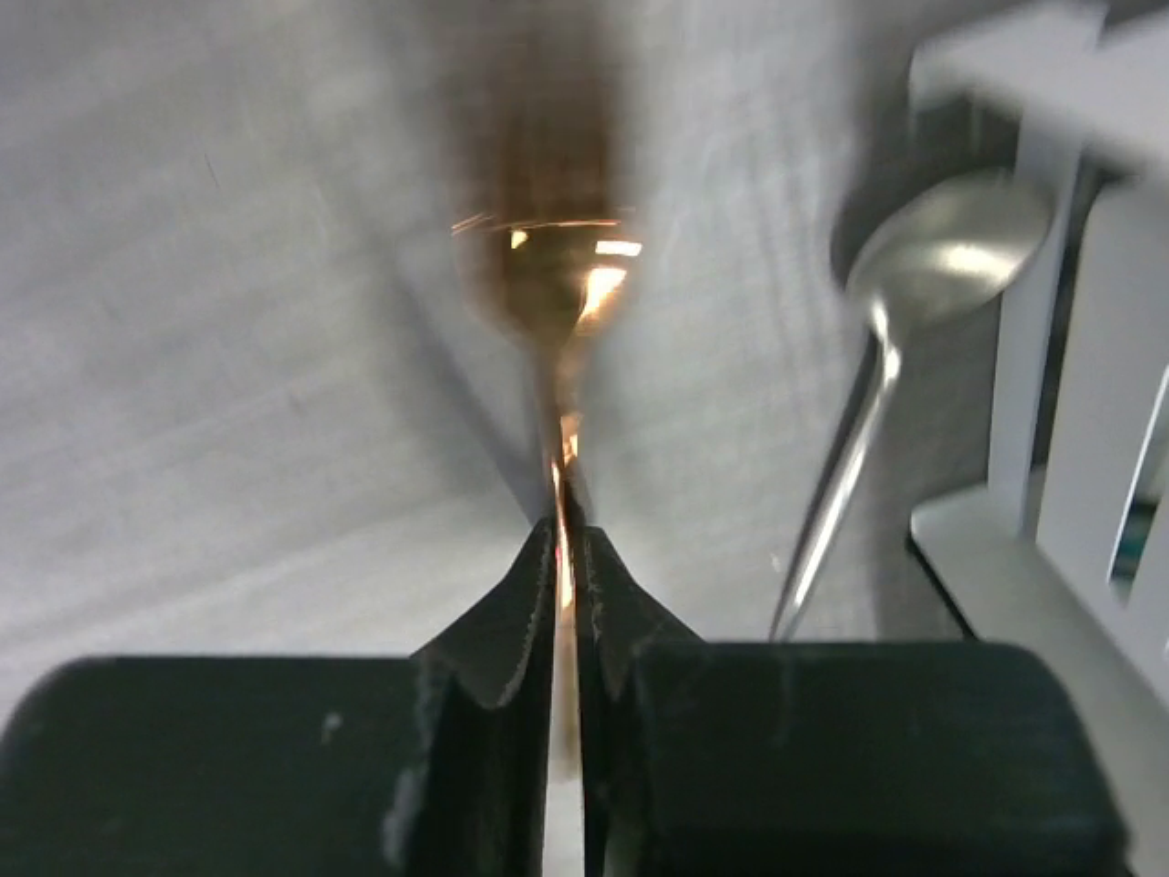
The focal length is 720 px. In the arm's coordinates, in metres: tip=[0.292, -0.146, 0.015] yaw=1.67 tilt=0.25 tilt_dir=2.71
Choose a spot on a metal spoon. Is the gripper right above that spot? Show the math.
Metal spoon: pixel (959, 245)
Going straight down, the gripper lands at: (568, 521)
Error right in the picture ≈ 0.059 m
Error up in the picture ≈ 0.064 m
Picture right, in the arm's axes = (cos(yaw), sin(yaw)) = (cos(1.67), sin(1.67)) = (-0.099, 0.995)
Picture up, in the arm's axes = (-sin(yaw), cos(yaw)) = (-0.995, -0.099)
Move = error right × picture right + error up × picture up = 0.059 × (-0.099, 0.995) + 0.064 × (-0.995, -0.099) = (-0.070, 0.052) m
Goal = tip + move = (0.292, -0.146) + (-0.070, 0.052) = (0.222, -0.094) m
Distance to move = √((-0.070)² + 0.052²) = 0.087 m
Lined up (within 0.02 m)? 0.087 ≥ 0.02, so no
